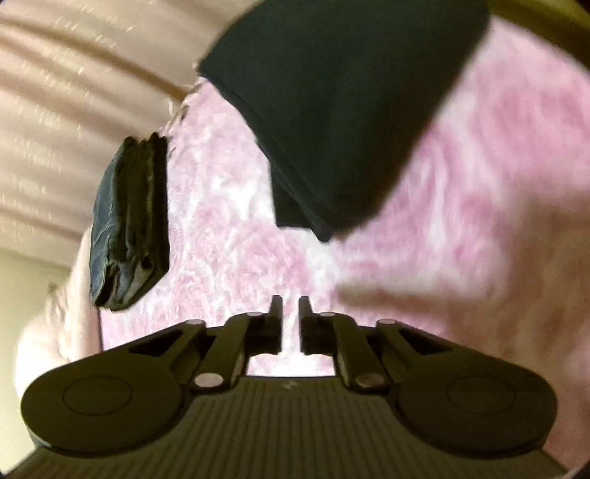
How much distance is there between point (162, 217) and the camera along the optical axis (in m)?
0.466

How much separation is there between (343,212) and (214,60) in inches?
10.66

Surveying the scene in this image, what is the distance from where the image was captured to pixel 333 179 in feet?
0.611

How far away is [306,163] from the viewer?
199 mm

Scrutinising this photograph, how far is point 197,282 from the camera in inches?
13.81

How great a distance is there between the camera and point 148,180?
0.486 m

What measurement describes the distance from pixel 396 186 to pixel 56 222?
1837 mm

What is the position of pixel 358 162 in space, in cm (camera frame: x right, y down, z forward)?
(4.6, -5.5, 18.1)

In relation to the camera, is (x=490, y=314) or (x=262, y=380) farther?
(x=490, y=314)

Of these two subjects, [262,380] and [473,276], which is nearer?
[262,380]

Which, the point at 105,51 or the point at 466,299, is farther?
the point at 105,51

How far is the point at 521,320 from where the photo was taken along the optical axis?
11.2cm

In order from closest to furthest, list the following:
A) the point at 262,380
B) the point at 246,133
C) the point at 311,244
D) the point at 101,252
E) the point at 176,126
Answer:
the point at 262,380, the point at 311,244, the point at 246,133, the point at 101,252, the point at 176,126

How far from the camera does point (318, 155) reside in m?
0.196

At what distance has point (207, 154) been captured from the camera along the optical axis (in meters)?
0.405

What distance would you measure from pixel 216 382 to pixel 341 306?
0.498ft

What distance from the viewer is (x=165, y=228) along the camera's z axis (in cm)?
45.7

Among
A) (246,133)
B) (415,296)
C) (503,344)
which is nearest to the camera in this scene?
(503,344)

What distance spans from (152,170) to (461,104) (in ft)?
1.767

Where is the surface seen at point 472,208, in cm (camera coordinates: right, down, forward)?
(11.3, -2.0, 14.4)

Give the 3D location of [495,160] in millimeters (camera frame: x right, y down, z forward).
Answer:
(132, -52, 137)

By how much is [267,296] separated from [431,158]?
185 millimetres

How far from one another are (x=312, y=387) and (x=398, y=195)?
0.509 feet
